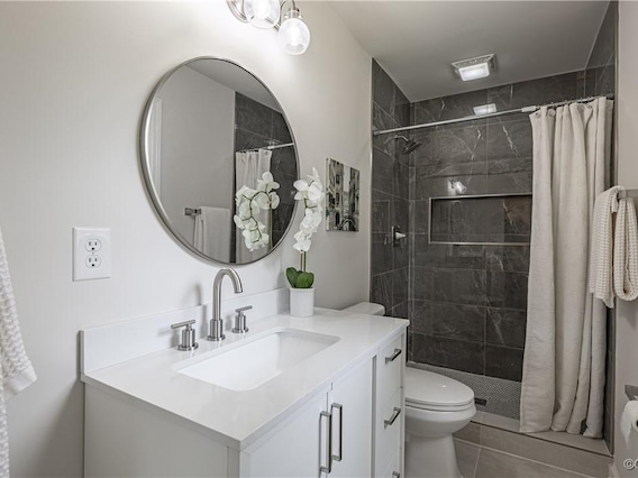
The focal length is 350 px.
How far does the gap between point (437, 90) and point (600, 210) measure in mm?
1847

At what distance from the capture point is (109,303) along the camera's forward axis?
946mm

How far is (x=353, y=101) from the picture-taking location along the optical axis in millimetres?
2224

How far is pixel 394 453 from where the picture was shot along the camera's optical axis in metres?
1.35

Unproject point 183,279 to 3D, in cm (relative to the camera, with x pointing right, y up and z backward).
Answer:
(-43, -13, -114)

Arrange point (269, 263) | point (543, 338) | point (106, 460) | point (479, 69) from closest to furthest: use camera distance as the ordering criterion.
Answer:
point (106, 460)
point (269, 263)
point (543, 338)
point (479, 69)

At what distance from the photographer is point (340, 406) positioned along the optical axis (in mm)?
893

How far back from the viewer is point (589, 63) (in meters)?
2.42

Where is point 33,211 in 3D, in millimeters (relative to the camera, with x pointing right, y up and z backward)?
(-634, 62, -813)

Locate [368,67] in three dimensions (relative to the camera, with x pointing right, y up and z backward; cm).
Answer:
(35, 120, -244)

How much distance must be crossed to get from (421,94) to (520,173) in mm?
1085

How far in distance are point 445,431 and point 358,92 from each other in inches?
79.6

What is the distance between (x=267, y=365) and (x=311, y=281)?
1.31 ft

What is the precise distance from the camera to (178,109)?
1117mm

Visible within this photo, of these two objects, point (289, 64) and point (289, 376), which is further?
point (289, 64)

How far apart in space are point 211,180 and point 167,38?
442 millimetres

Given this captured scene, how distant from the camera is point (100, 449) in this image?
2.81ft

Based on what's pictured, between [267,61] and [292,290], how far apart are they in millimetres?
972

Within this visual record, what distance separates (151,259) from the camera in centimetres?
105

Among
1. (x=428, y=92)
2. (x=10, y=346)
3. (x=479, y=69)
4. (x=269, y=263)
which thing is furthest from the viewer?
(x=428, y=92)

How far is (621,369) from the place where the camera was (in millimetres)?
1602

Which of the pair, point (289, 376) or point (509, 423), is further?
point (509, 423)

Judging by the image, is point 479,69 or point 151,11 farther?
point 479,69
